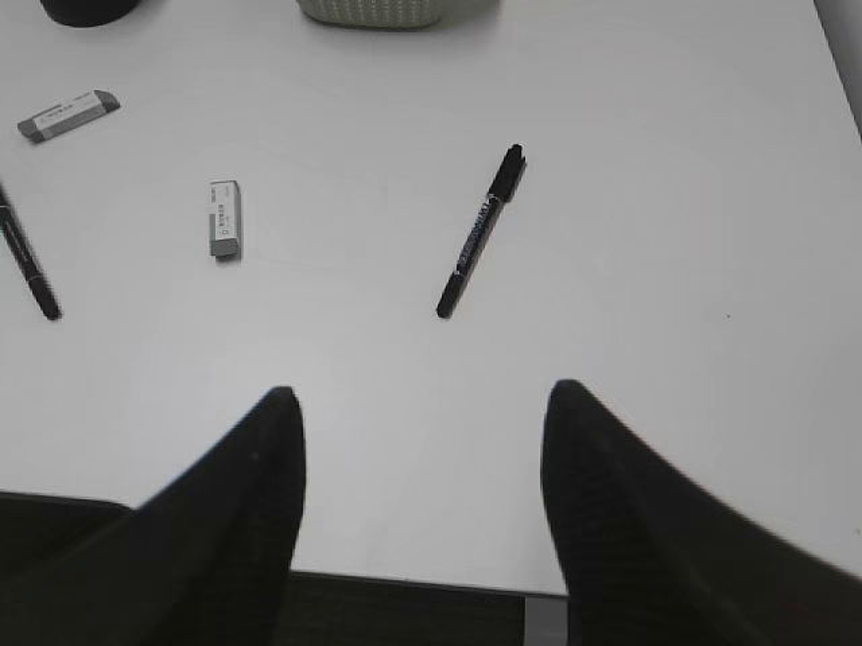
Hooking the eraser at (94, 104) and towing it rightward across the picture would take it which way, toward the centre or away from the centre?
toward the centre
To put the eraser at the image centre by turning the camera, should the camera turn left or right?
left
